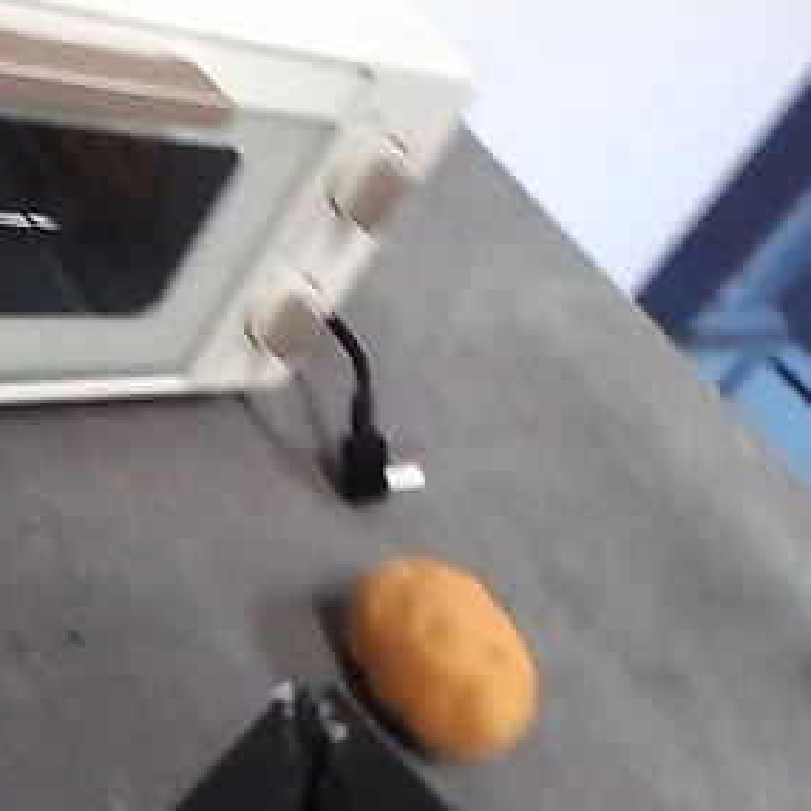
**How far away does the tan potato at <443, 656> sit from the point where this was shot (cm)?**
51 centimetres

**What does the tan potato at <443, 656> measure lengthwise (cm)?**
9 centimetres

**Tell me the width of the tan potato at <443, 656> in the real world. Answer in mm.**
62 millimetres

